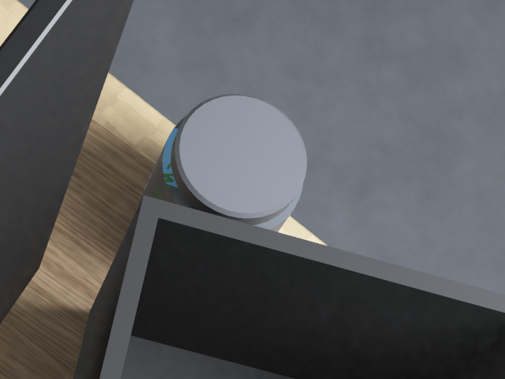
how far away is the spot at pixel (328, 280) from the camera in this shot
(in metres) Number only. 0.809
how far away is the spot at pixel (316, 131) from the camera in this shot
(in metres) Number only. 1.847
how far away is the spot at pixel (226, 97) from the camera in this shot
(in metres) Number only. 0.880
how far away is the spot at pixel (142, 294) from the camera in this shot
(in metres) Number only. 0.873
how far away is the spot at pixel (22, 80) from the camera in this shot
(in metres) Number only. 0.463
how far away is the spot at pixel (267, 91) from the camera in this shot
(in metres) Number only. 1.852
